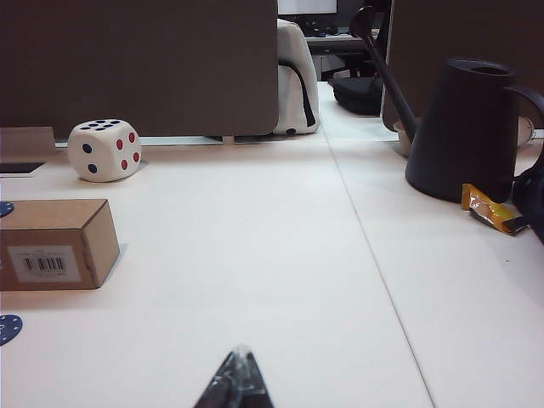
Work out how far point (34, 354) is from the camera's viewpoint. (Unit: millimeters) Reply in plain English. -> The z-distance from the camera to point (34, 354) is 305 mm.
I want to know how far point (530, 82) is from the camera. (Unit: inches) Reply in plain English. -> The z-distance from the camera to point (530, 82) is 28.0 in.
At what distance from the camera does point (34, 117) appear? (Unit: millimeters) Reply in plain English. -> Measured from the camera, point (34, 117) is 740 mm away.
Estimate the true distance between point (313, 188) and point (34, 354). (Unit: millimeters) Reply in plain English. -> The Euclidean distance from point (313, 188) to point (34, 354) measures 397 mm.
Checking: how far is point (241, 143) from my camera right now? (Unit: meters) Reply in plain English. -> Point (241, 143) has a depth from the camera of 0.786 m.
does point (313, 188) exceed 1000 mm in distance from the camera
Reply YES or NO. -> NO
